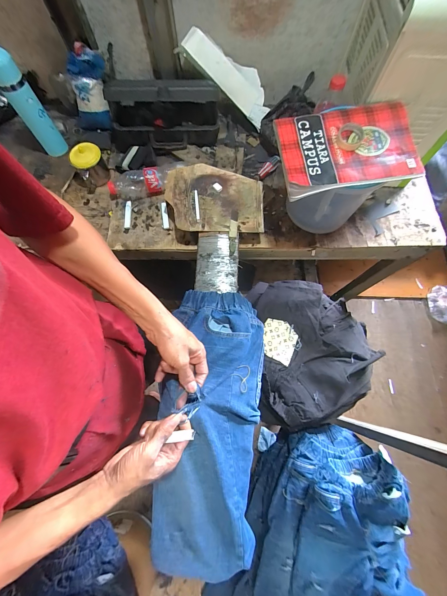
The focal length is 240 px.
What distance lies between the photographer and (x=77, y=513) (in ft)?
1.01

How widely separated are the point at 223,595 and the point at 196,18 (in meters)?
2.11

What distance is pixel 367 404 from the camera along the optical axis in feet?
4.40

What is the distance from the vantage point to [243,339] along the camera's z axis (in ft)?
1.54

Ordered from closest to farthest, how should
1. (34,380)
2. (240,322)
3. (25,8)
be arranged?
(34,380)
(240,322)
(25,8)

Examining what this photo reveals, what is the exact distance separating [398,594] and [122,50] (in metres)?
1.87

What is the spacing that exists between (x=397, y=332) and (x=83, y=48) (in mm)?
1824

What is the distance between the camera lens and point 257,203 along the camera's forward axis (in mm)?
614

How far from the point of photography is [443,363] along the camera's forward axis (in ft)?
4.73

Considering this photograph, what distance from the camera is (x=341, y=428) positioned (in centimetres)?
91.4

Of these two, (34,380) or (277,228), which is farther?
(277,228)

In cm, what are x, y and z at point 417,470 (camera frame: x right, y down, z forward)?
(99.6, 88.5, 125.4)

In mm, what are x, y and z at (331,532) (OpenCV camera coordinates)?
(308, 668, 698)

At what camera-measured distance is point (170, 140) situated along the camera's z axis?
0.69 meters

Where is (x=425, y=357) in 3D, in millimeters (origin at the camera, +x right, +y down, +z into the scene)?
(1187, 349, 1439)

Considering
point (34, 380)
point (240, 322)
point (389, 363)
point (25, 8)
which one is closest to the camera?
point (34, 380)

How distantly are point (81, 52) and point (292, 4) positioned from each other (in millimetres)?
575

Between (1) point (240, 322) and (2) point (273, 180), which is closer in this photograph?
(1) point (240, 322)

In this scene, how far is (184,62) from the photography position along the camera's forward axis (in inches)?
27.72

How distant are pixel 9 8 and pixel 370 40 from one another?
893mm

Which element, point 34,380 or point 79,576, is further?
point 79,576

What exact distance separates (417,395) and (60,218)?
1788mm

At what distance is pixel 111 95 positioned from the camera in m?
0.59
